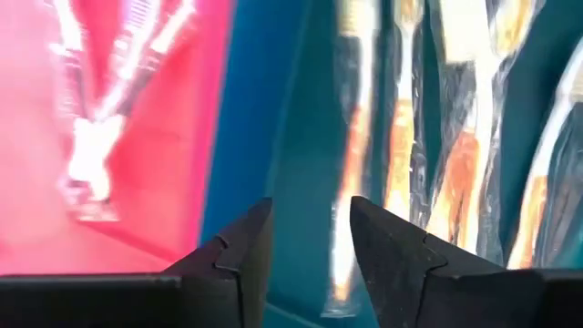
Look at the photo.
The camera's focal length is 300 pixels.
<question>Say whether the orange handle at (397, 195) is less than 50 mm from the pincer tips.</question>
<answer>No</answer>
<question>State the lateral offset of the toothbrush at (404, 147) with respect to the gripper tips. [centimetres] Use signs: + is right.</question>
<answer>4.8</answer>
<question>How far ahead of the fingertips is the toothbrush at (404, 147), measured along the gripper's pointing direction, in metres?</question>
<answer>0.051</answer>
